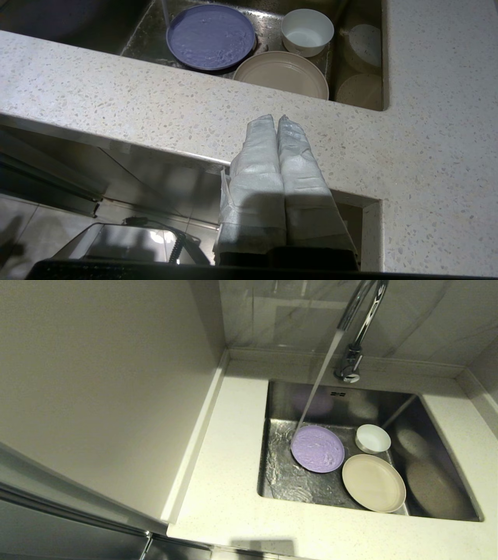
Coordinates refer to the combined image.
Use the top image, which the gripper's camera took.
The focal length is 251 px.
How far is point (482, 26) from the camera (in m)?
0.335
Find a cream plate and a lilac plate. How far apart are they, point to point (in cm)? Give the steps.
Cream plate: at (282, 74), depth ≈ 54.5 cm
Lilac plate: at (210, 36), depth ≈ 57.2 cm
Offset across the image ≈ 18.7 cm
Depth offset = 57.2 − 54.5 = 2.7 cm
Straight-line distance = √(offset across the image² + depth offset²) = √(18.7² + 2.7²) = 18.9 cm
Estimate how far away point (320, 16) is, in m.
0.585
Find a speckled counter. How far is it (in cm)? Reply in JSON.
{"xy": [439, 156], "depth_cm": 24.4}
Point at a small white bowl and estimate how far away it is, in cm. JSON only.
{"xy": [307, 32], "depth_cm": 60.0}
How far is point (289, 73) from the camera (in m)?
0.547
